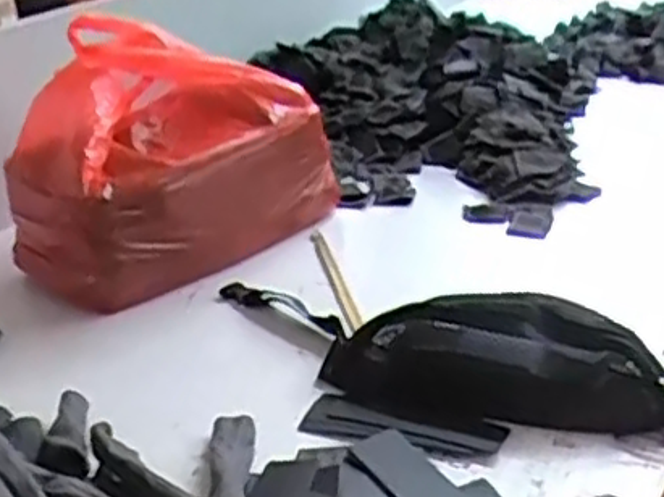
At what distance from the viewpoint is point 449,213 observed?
3.779 ft

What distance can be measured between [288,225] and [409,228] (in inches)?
6.17

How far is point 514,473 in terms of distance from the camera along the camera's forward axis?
27.99 inches

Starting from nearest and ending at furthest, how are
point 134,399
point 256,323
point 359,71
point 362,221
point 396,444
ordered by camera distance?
1. point 396,444
2. point 134,399
3. point 256,323
4. point 362,221
5. point 359,71

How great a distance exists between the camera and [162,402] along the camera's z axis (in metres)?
0.821

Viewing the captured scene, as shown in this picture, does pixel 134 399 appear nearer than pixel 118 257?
Yes

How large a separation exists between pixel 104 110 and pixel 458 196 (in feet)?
1.533

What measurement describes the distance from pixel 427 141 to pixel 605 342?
22.86 inches

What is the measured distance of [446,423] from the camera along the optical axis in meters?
0.750

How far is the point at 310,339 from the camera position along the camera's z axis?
90.5 centimetres

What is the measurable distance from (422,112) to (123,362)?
629mm

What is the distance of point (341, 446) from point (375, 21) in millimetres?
895

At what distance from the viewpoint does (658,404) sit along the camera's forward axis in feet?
2.424

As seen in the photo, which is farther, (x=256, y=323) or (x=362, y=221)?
(x=362, y=221)

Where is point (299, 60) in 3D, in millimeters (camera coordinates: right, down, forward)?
(-51, -295, 1445)

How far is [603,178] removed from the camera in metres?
1.252

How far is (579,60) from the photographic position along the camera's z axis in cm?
154.4

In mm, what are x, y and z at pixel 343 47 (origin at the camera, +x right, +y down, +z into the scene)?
(18, -318, 1459)

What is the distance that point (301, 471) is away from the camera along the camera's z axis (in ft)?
2.300

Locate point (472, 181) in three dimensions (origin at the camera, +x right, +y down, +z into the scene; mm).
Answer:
(185, -88, 1216)

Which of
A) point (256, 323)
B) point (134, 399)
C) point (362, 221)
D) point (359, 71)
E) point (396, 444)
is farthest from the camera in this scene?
point (359, 71)

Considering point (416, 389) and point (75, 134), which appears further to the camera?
point (75, 134)

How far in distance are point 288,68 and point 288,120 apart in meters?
0.454
